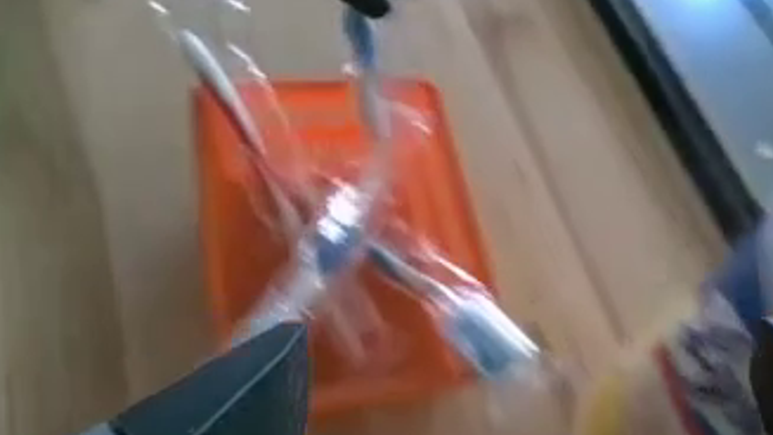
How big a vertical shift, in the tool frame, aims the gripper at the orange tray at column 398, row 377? down: 0.106 meters
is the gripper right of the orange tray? yes
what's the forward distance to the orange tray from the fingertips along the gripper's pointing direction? about 0.157 meters
